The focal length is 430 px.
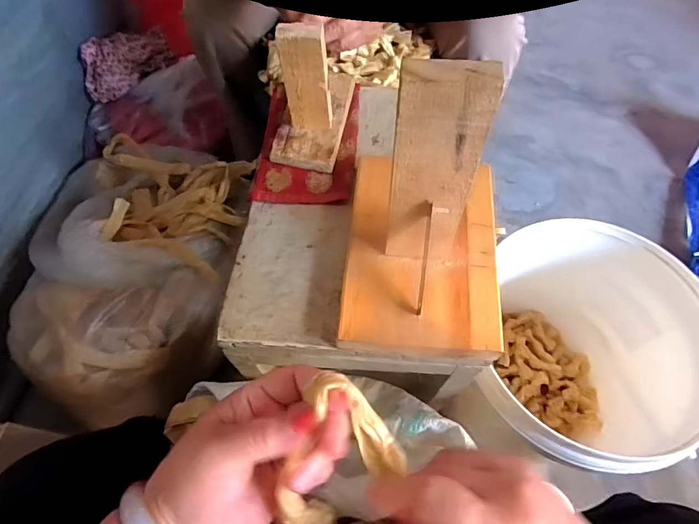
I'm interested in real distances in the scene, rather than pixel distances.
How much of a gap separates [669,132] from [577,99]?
24.3cm

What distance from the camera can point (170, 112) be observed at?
3.075ft

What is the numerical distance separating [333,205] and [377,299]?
0.135 m

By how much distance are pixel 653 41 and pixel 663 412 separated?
3.941ft

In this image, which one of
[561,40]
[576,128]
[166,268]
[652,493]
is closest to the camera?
[166,268]

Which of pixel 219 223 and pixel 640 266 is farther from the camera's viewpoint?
pixel 219 223

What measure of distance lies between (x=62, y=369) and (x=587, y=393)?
815 mm

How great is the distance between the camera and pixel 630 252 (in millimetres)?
578

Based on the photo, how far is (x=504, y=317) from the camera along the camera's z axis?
2.709 ft

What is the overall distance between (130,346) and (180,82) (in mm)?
571

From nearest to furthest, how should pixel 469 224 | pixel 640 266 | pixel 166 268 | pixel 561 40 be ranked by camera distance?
pixel 469 224 < pixel 640 266 < pixel 166 268 < pixel 561 40

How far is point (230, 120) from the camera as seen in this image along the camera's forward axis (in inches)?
34.45

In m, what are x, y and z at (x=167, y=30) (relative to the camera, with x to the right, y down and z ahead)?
(-0.489, -0.624, 1.168)

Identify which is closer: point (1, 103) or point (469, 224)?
point (469, 224)

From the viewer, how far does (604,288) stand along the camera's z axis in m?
0.656

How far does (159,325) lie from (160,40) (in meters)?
0.730

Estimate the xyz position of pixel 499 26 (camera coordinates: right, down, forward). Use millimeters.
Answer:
(223, -349, 644)

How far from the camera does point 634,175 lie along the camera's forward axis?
1043 mm

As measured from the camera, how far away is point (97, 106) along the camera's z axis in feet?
3.220

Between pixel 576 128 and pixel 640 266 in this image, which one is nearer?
pixel 640 266

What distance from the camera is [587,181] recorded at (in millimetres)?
1032

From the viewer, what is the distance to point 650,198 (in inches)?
39.91

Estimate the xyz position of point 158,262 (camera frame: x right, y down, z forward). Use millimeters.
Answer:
(-284, 1, 646)
